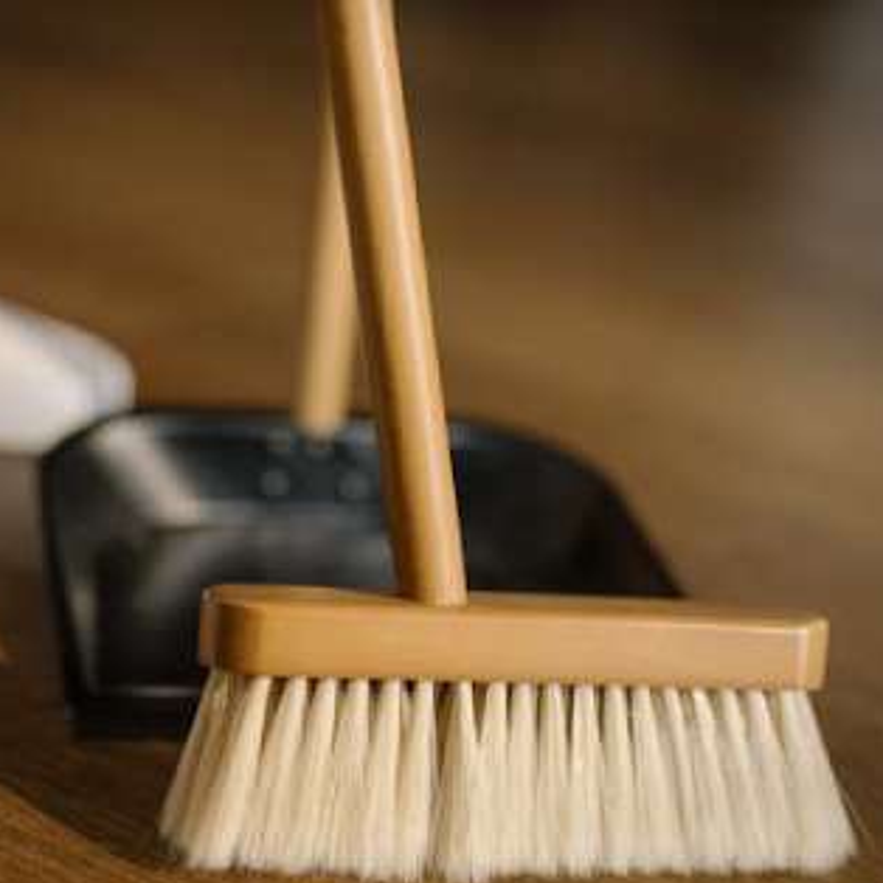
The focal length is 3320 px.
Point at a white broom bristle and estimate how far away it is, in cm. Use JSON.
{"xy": [504, 780], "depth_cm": 124.4}
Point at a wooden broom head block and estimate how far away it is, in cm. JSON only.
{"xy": [510, 636], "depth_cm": 123.0}
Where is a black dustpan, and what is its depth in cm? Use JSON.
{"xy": [288, 516], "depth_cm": 159.9}
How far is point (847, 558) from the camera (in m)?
1.635
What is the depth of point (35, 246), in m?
2.010
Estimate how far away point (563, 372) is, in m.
1.876
